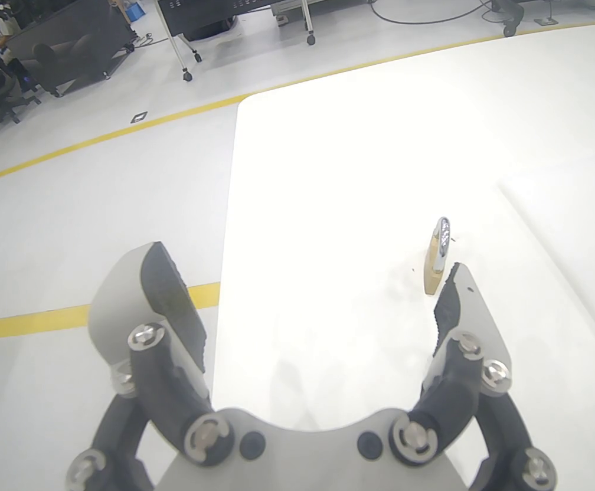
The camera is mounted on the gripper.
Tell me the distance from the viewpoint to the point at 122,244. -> 1.41 m
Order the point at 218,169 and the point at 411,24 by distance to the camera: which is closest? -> the point at 218,169
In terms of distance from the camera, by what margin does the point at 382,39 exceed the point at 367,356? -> 1.77 m
